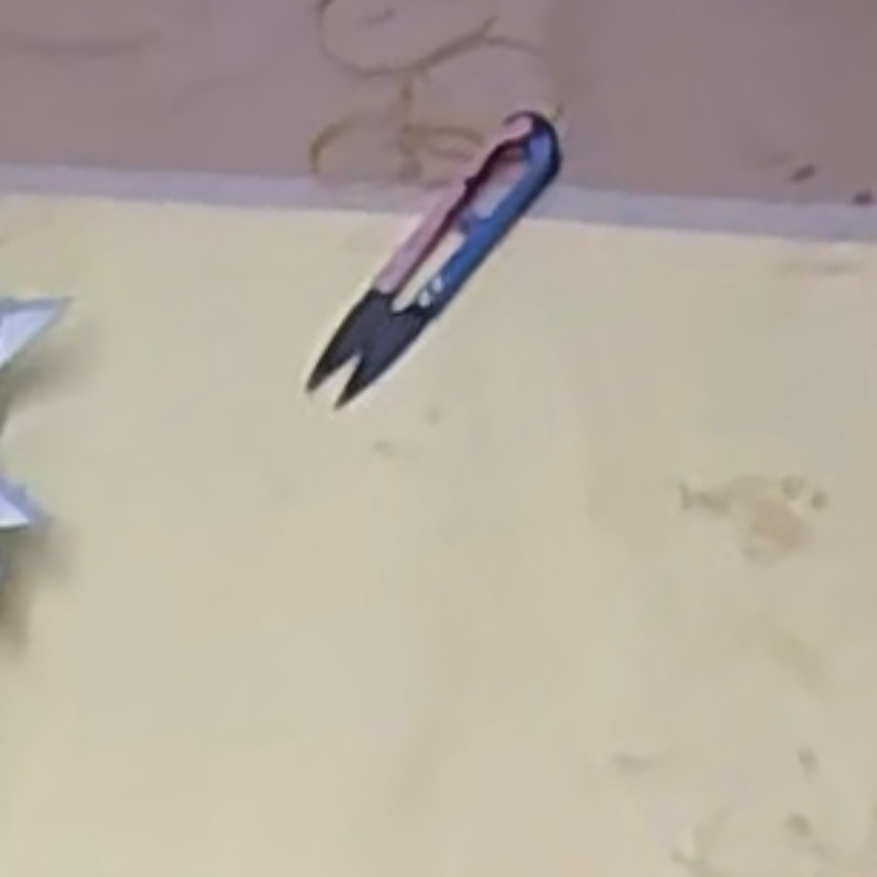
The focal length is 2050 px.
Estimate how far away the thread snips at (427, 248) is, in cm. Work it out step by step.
Endpoints: (545, 114), (310, 392)
Physical size ~ 9.6 cm
Apparent size = sqrt((545 - 310)**2 + (392 - 114)**2) = 364 px
Depth = focal length * physical size / apparent size = 2050 * 9.6 / 364 = 54.1 cm
